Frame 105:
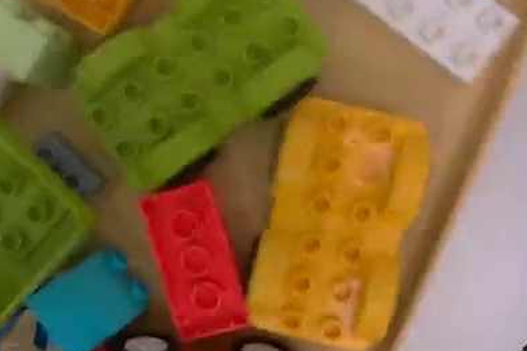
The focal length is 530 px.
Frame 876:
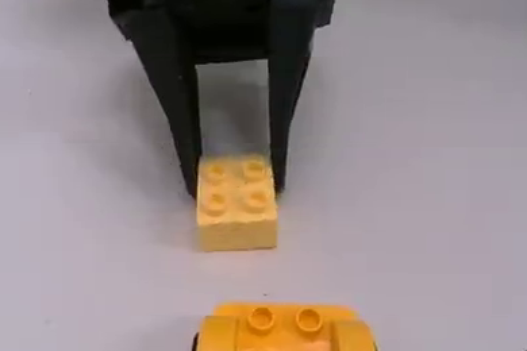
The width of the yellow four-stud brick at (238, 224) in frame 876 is 0.03 m.
